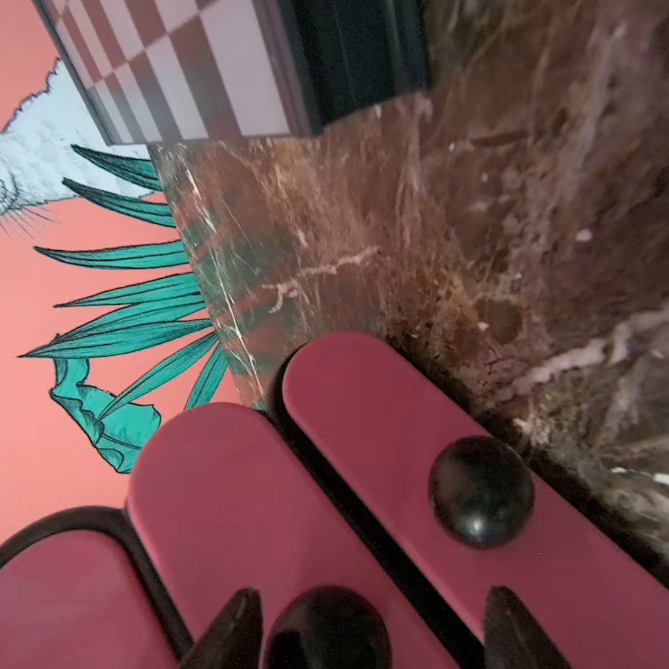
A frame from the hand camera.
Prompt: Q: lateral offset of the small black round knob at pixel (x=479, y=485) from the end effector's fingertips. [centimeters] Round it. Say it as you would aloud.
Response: right three centimetres

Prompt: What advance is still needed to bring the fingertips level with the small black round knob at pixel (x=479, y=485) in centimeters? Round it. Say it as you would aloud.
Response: three centimetres

